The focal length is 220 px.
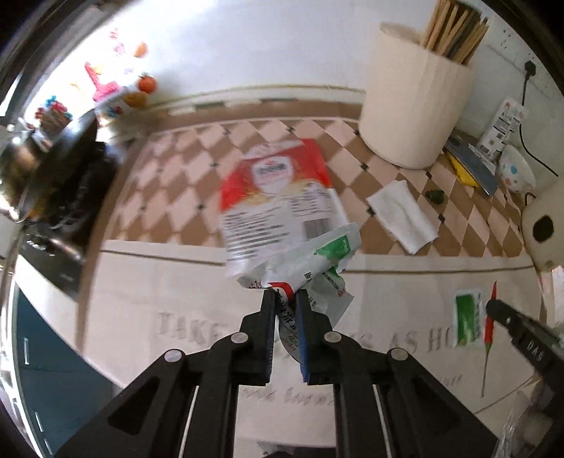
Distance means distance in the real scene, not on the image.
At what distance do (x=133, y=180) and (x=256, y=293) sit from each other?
0.346 m

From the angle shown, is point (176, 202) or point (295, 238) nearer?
point (295, 238)

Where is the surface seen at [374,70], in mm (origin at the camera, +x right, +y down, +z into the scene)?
(130, -236, 213)

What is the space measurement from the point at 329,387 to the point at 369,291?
0.122 metres

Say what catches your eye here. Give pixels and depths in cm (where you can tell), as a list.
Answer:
- desk [176,282]: 25.9 cm
- crumpled white-and-green plastic wrapper [310,268]

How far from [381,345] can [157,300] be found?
0.292 meters

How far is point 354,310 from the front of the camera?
22.7 cm

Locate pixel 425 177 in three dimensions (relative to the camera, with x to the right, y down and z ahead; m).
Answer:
(0.242, -0.102, 0.296)

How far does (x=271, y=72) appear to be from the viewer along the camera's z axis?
342 mm

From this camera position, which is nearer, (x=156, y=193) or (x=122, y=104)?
(x=156, y=193)

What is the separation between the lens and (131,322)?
238 mm

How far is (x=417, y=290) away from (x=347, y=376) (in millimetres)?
237

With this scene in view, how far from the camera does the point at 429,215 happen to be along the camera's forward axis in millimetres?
269

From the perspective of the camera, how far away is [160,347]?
0.734 ft

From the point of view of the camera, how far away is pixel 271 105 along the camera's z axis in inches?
15.27

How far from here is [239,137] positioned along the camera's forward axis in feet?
1.183

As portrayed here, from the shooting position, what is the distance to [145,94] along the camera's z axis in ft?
1.241

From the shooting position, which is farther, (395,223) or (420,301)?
(395,223)
